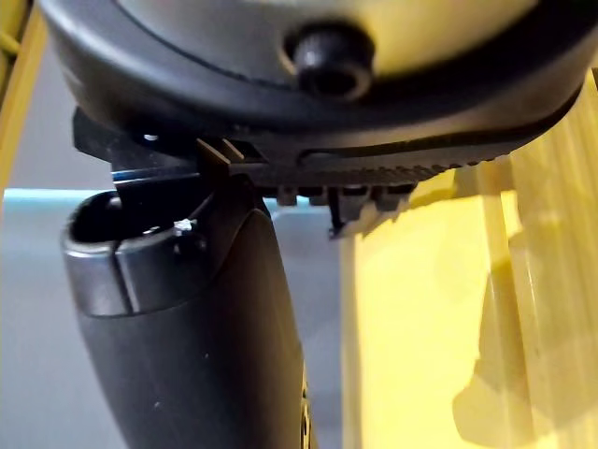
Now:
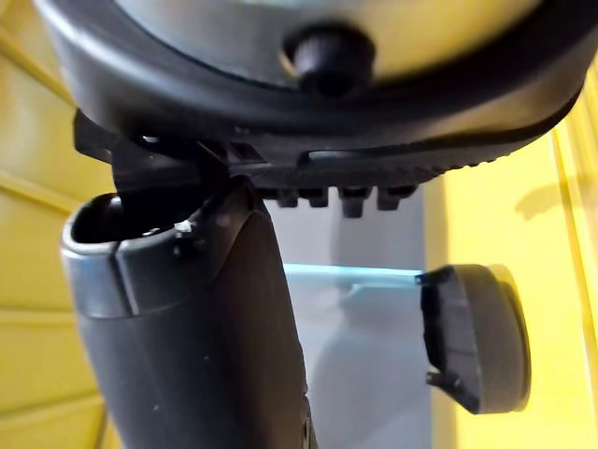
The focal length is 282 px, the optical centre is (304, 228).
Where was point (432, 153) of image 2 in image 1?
on the gripper
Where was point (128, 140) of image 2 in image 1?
on the gripper
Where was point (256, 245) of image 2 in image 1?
on the gripper
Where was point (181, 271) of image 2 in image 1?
on the gripper
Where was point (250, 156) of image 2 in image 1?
on the gripper
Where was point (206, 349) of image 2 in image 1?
on the gripper
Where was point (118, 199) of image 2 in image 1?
on the gripper
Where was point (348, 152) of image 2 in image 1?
on the gripper
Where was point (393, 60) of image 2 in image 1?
moved
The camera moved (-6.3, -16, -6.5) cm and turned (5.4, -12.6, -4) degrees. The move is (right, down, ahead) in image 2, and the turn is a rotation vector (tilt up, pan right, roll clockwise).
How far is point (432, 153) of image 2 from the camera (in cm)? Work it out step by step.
Same point in image 1: it moves with the camera, so can't triangulate
Depth ≈ 6.8 cm
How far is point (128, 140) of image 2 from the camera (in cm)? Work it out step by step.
Same point in image 1: it moves with the camera, so can't triangulate
Depth ≈ 6.3 cm
